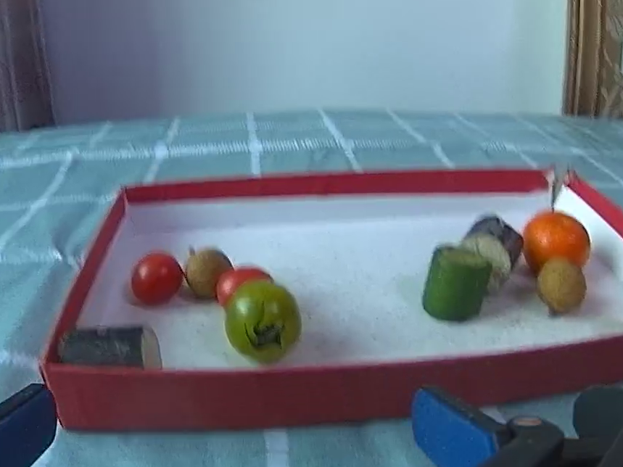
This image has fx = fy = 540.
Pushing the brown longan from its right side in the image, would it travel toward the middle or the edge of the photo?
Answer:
the edge
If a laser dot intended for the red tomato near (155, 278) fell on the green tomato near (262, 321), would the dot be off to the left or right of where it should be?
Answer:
right
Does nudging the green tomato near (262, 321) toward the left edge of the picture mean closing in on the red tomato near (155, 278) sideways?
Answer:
yes
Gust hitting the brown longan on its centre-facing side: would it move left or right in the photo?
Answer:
left
